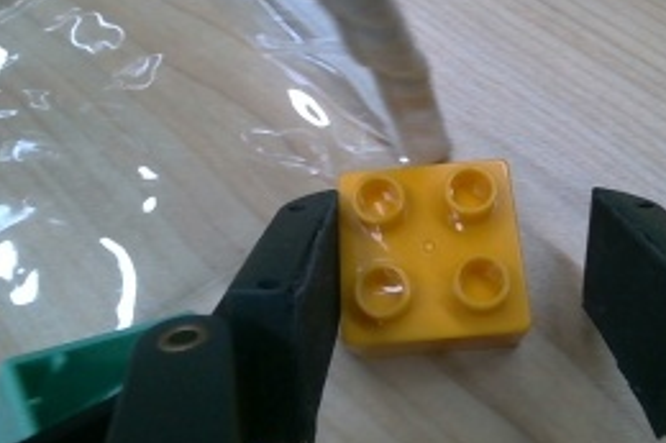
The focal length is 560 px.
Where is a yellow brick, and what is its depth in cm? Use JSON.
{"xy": [434, 280], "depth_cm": 8.4}
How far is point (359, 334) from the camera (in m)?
0.084
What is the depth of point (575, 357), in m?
0.107
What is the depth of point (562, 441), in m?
0.101
